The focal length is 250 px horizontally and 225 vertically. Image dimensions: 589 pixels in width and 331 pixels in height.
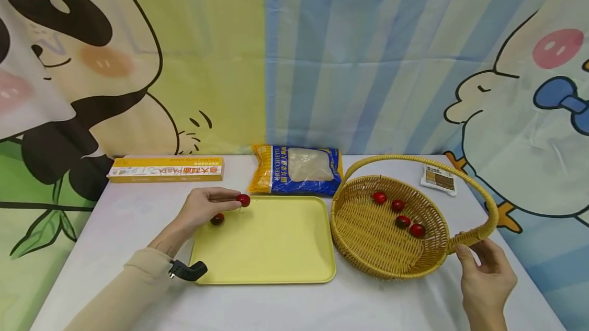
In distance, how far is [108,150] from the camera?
66.0 cm

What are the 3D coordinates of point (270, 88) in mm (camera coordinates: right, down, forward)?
(-55, -197, 554)

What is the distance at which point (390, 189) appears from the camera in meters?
0.634

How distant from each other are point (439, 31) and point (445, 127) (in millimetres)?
321

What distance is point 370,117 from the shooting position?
2.166ft

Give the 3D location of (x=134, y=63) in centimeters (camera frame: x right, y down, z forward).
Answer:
(-32.1, -22.8, 47.2)

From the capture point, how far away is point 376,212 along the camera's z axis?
2.079 ft

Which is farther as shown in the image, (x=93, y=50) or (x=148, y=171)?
(x=148, y=171)

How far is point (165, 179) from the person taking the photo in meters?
0.627

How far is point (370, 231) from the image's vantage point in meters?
0.599

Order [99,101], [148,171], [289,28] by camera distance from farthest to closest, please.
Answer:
[148,171] > [99,101] > [289,28]

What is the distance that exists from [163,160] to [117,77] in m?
0.243

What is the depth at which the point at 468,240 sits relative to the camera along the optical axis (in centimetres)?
45.8

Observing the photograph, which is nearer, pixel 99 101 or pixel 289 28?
pixel 289 28

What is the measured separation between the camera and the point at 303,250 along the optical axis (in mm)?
549

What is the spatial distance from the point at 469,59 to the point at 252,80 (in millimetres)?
500

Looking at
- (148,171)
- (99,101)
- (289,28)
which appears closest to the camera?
(289,28)

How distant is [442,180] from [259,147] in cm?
54.2

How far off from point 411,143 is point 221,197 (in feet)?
1.940

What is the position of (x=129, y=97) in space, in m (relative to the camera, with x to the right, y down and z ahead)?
(-0.367, -0.168, 0.525)

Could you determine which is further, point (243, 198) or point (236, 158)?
point (236, 158)

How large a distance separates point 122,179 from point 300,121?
483mm

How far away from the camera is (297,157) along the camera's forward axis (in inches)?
26.81
